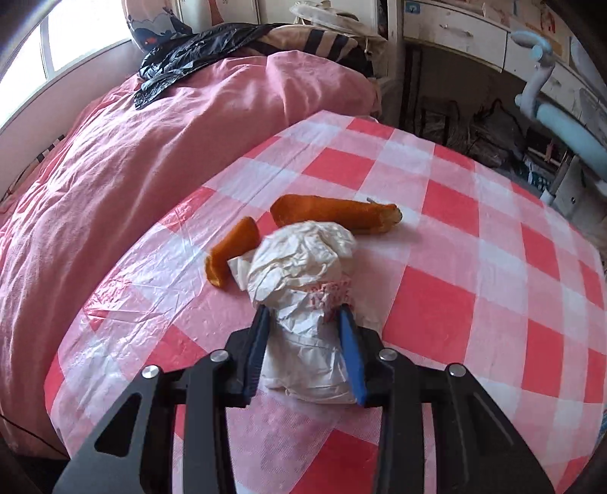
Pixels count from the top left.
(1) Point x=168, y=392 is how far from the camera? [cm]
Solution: 6.1 centimetres.
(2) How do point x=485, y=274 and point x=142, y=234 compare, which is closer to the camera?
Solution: Point x=485, y=274.
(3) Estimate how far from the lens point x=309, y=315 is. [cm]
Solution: 10.1 centimetres.
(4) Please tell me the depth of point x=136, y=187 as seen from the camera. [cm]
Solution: 18.3 centimetres.
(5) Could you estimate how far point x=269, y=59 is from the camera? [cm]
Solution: 34.7 centimetres.
